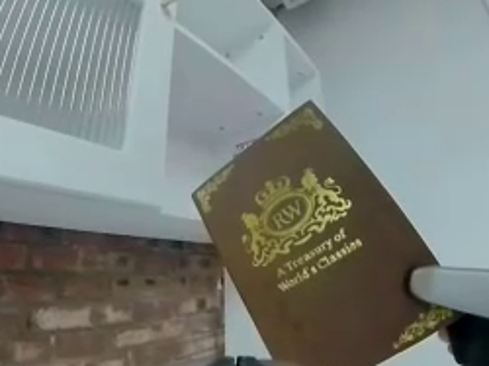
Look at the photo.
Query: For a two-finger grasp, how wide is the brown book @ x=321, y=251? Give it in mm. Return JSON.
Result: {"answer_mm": 149}
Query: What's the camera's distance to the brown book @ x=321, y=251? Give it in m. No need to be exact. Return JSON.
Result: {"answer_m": 0.23}
